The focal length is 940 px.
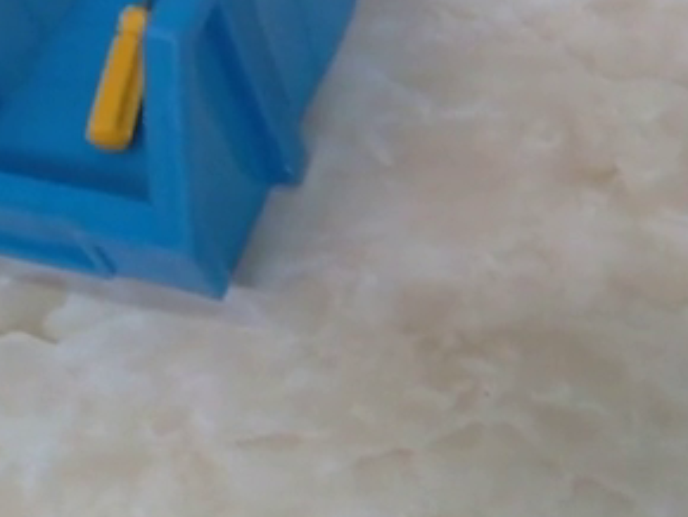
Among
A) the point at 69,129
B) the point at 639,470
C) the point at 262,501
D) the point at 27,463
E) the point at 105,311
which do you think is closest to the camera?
the point at 639,470

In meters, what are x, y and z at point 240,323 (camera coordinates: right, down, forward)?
(-0.035, 0.023, 0.337)

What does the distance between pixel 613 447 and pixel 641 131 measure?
125 millimetres

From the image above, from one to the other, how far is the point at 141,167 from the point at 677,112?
20.9 cm

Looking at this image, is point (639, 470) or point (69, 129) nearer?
point (639, 470)

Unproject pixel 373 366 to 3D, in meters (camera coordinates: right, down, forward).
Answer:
(0.011, 0.036, 0.318)

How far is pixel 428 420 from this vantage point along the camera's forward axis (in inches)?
11.98

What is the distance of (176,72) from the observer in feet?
0.85

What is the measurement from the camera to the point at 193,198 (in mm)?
285

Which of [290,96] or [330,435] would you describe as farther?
[290,96]

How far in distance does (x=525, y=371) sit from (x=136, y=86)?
19.1 centimetres

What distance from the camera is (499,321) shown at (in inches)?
12.47

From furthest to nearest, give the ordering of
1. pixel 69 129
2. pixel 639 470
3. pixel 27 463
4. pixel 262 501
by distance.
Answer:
1. pixel 69 129
2. pixel 27 463
3. pixel 262 501
4. pixel 639 470

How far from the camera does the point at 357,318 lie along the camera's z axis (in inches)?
12.91

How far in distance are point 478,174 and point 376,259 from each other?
2.01 inches

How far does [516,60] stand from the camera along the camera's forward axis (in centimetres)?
37.2

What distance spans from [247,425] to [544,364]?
0.10 m

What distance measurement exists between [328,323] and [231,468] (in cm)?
5.8

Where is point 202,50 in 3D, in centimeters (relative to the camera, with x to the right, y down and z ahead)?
(-4.0, -6.1, 27.8)

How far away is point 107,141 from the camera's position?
1.217ft

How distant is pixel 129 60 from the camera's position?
15.05 inches

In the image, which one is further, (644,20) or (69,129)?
(69,129)

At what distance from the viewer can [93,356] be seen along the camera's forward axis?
0.34 meters
